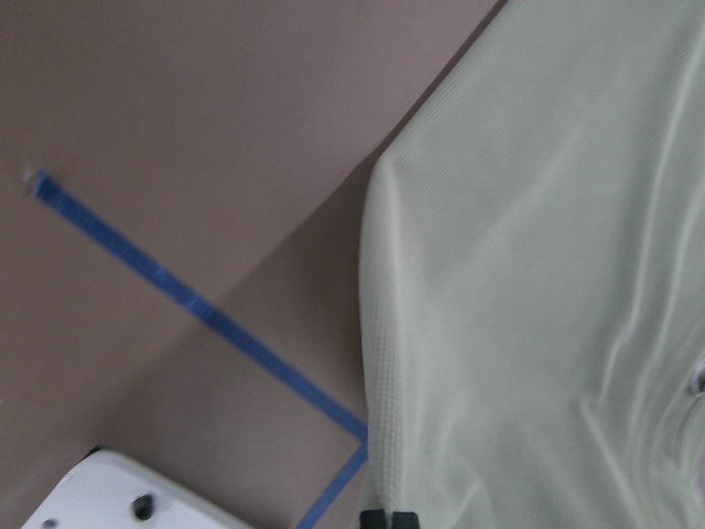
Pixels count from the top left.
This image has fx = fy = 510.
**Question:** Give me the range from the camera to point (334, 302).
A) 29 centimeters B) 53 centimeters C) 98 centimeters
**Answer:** A

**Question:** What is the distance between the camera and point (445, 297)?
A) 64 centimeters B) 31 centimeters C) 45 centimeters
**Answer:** B

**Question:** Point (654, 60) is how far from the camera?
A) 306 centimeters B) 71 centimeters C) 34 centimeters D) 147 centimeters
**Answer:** C

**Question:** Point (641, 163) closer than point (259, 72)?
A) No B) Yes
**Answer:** A

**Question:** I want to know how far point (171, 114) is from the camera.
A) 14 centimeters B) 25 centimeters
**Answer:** B

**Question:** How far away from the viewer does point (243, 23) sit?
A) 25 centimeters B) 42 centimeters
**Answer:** A

